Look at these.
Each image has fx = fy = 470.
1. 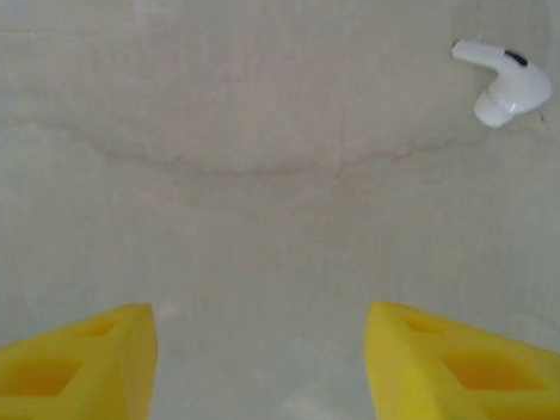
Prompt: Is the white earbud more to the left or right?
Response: Right.

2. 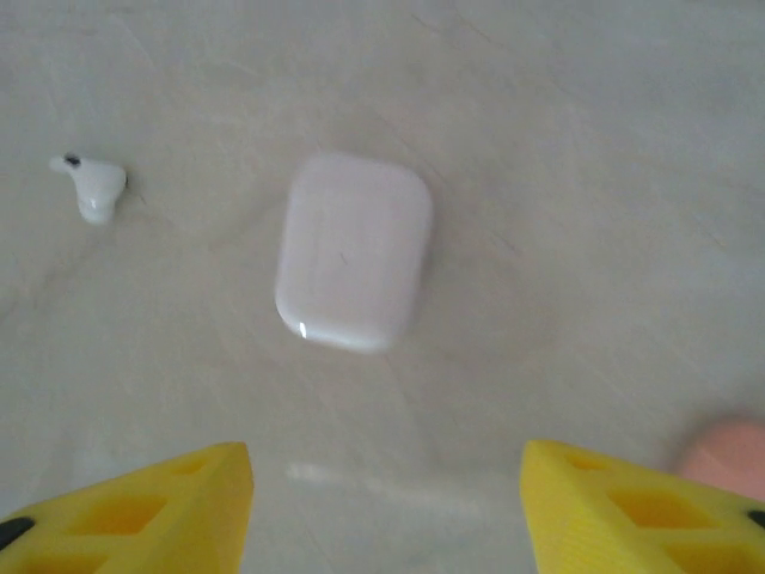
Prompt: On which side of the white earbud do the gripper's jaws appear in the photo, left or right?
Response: Right.

